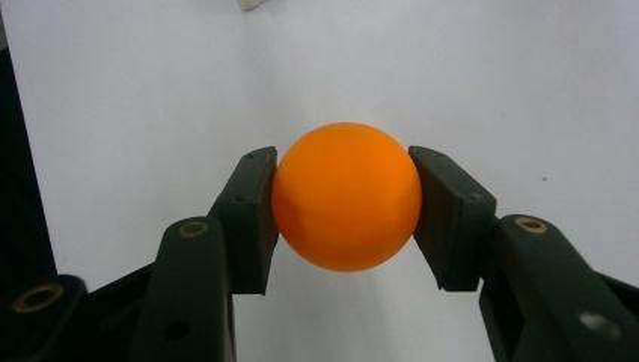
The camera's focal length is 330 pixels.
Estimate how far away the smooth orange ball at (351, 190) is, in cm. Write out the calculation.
Physical size ≈ 4.3 cm
Edges: (294, 249), (398, 144)
Apparent size = √((398 - 294)² + (249 - 144)²) = 148 px
Distance from the camera = focal length · physical size / apparent size = 330 · 4.3 / 148 = 9.6 cm
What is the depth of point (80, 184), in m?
0.20
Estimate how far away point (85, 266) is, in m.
0.20
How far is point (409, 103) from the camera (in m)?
0.19
